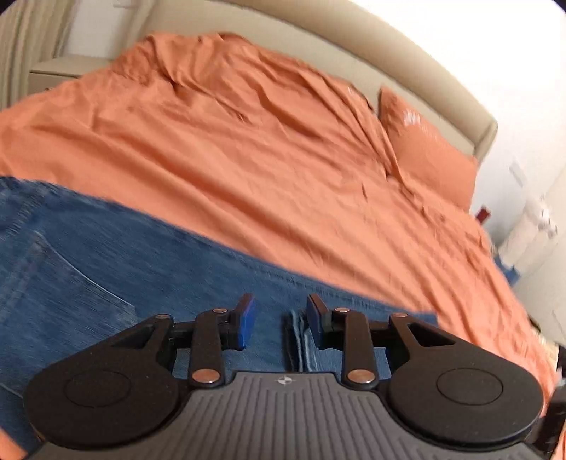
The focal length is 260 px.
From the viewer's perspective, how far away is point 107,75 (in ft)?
1.720

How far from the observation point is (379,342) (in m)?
0.090

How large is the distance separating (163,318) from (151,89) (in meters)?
0.620

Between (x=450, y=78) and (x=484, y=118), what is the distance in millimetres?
363

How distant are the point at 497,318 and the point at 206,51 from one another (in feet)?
3.717

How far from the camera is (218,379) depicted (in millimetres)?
59

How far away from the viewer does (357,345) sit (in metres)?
0.075

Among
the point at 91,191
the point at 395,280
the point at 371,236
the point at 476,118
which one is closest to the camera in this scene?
the point at 91,191

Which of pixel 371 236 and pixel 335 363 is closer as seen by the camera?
pixel 335 363

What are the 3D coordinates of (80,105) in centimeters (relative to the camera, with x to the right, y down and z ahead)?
(-40.0, -25.5, 34.7)

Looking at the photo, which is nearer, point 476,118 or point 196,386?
point 196,386

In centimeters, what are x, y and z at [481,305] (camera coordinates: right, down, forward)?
(50.3, 17.7, 51.7)

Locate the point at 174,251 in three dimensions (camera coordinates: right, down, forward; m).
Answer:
(-0.113, 0.015, 0.252)

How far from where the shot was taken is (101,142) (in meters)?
0.283

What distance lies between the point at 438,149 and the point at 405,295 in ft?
2.894

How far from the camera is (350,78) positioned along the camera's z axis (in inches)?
37.25

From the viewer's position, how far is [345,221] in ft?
1.553

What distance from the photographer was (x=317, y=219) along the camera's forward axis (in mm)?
434

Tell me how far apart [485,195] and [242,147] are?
1.800 m

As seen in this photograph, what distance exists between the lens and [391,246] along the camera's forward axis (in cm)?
49.5

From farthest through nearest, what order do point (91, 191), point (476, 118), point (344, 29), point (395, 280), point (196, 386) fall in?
1. point (476, 118)
2. point (344, 29)
3. point (395, 280)
4. point (91, 191)
5. point (196, 386)

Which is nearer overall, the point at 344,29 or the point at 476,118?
the point at 344,29

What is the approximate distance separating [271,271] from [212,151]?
0.857 ft
